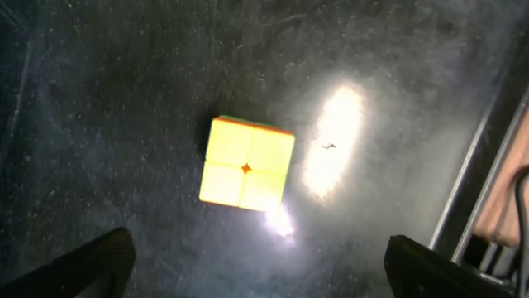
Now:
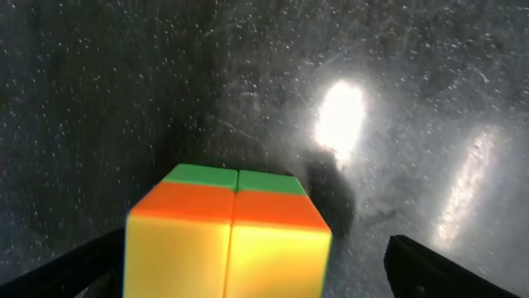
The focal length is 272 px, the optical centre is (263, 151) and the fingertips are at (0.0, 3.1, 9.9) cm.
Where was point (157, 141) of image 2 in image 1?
[210, 103]
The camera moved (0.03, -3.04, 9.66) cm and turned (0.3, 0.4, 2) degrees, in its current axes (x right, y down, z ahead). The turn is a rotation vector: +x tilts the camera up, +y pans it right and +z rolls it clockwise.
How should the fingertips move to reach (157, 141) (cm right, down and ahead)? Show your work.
In image 1: (210, 103)
Lens distortion: small
Corrected for the turn = (210, 103) rotated by (-0.3, -0.4, -2) degrees = (206, 106)
Parallax in x = 206 - 157 = 49 px
Pixels from centre = 206 - 263 = -57 px
Depth = (focal length * move right - pixels from centre * move ahead) / parallax = (272 * 0.03 - (-57) * 9.66) / 49 = (8.16 - (-550.62)) / 49 = 558.78 / 49 = 11.4 cm
Right of the camera = (x - centre x) * depth / focal length = (157 - 263) * 11.4 / 272 = -4.4 cm
Down from the camera = (y - centre y) * depth / focal length = (141 - 151) * 11.4 / 272 = -0.4 cm
From the fingertips = (right, down, depth) - fingertips = (-4.4, -0.4, 11.4) - (0.0, 3.1, 9.9) = (-4.4, -3.5, 1.5) cm
Would closing now pinch that exact spot? no
